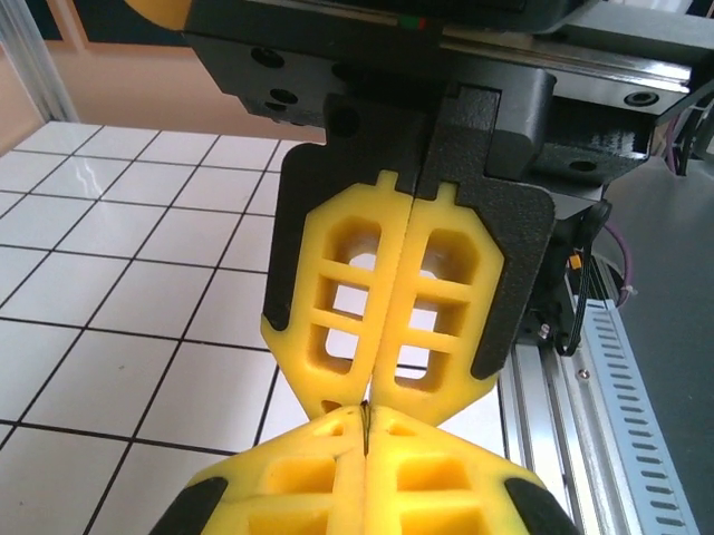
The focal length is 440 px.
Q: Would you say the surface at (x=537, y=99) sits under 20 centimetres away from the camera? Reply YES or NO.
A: YES
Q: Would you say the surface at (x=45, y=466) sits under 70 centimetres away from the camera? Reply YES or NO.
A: YES
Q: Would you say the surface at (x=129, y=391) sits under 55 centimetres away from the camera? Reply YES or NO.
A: YES
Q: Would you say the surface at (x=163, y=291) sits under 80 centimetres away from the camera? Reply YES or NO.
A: YES
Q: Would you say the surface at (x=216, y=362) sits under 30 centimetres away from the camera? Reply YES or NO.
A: NO
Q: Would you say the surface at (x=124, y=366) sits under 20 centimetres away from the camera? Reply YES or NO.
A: NO
